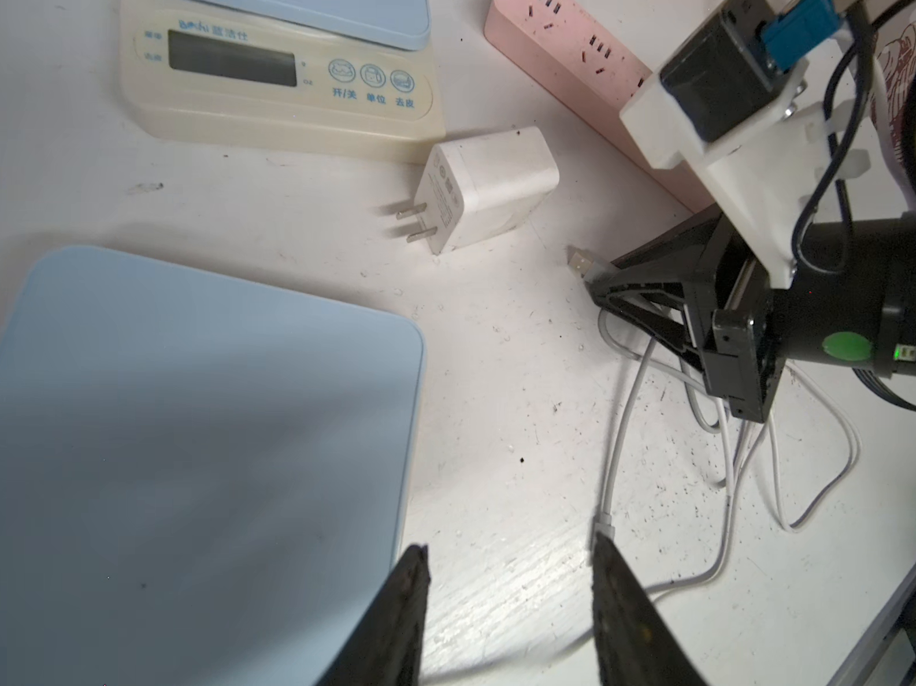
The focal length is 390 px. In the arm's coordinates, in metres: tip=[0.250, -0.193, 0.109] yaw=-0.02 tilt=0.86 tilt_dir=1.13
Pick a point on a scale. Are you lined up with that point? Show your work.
Scale: at (226, 75)
Spot straight below the gripper: (416, 515)
Gap right in the picture ≈ -0.097 m
Gap up in the picture ≈ 0.173 m
Picture right, in the arm's axes = (cos(yaw), sin(yaw)) = (cos(-0.02), sin(-0.02)) = (1.000, -0.020)
Picture up, in the arm's axes = (-sin(yaw), cos(yaw)) = (0.020, 1.000)
Move = gap right × picture right + gap up × picture up = -0.097 × (1.000, -0.020) + 0.173 × (0.020, 1.000) = (-0.094, 0.175) m
Target = tip + move = (0.250, -0.193) + (-0.094, 0.175) = (0.156, -0.018) m
Length of the move = √((-0.094)² + 0.175²) = 0.199 m
Lined up (within 0.02 m)? 0.199 ≥ 0.02, so no
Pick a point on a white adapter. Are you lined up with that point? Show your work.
White adapter: at (489, 176)
Spot straight below the gripper: (416, 515)
Gap right in the picture ≈ 0.011 m
Gap up in the picture ≈ 0.134 m
Picture right, in the arm's axes = (cos(yaw), sin(yaw)) = (cos(-0.02), sin(-0.02)) = (1.000, -0.020)
Picture up, in the arm's axes = (-sin(yaw), cos(yaw)) = (0.020, 1.000)
Move = gap right × picture right + gap up × picture up = 0.011 × (1.000, -0.020) + 0.134 × (0.020, 1.000) = (0.014, 0.134) m
Target = tip + move = (0.250, -0.193) + (0.014, 0.134) = (0.264, -0.059) m
Length of the move = √(0.014² + 0.134²) = 0.135 m
Lined up (within 0.02 m)? 0.135 ≥ 0.02, so no
